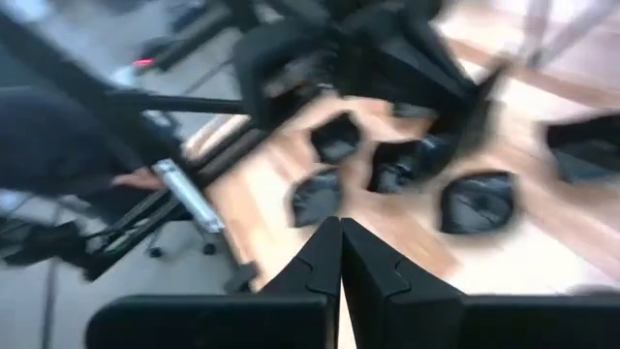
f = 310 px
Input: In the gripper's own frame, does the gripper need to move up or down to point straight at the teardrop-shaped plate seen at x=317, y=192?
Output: down
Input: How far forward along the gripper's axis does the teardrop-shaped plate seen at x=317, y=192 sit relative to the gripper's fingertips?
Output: about 13.7 inches
